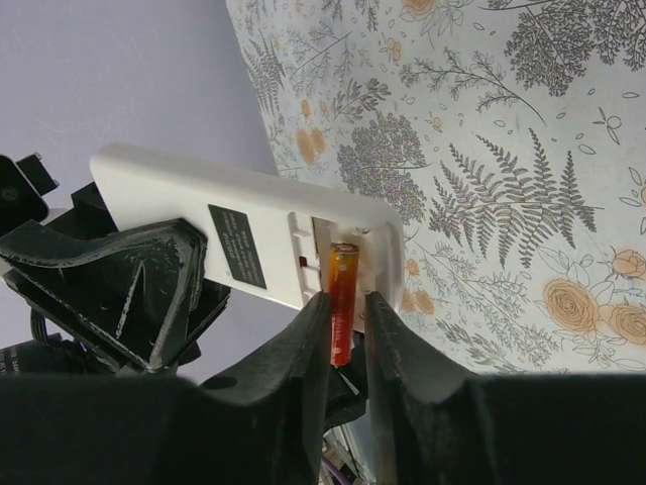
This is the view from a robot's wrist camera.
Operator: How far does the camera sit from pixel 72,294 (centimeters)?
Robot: 21.6cm
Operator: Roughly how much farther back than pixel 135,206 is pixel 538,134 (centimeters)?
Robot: 6.9cm
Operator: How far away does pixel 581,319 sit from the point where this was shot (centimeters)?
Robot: 27.4cm
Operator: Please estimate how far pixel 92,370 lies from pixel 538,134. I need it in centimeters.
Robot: 31.0cm
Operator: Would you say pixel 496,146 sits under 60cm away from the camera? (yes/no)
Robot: Yes
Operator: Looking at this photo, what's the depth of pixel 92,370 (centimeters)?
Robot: 28.1cm
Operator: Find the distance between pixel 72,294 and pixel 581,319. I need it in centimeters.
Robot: 29.7cm
